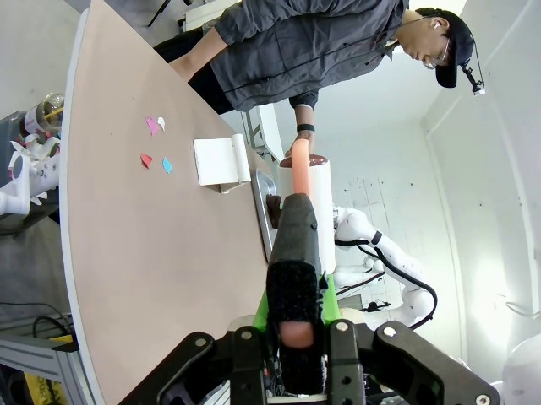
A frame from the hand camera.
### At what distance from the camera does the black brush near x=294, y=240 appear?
0.12 m

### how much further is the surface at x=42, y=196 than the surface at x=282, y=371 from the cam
0.49 m

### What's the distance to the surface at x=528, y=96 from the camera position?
1.53 m

